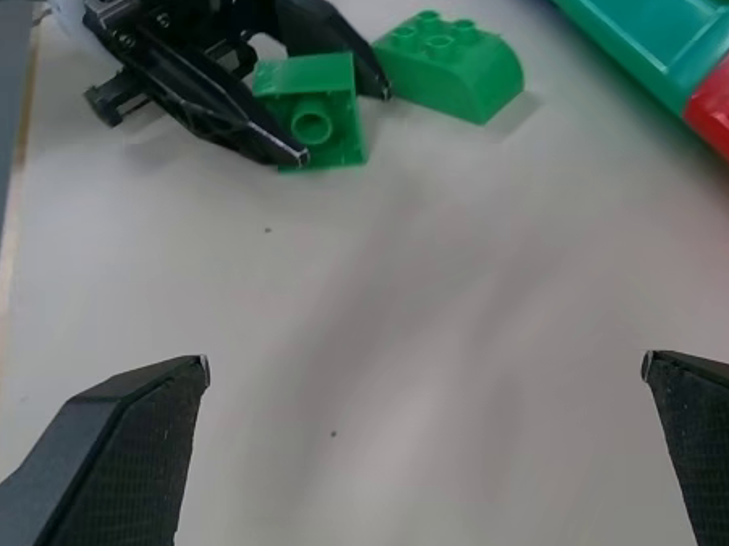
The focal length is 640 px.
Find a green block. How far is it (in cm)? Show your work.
Location: (448, 67)
Endpoints: (379, 41), (523, 89)
Apparent size = √((523 − 379)² + (89 − 41)²) = 152 px
Actual size ≈ 5.6 cm
Distance from the camera = focal length × actual size / apparent size = 640 × 5.6 / 152 = 23.6 cm
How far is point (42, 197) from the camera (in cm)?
22.4
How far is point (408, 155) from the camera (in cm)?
22.5
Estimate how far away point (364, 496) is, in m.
0.14
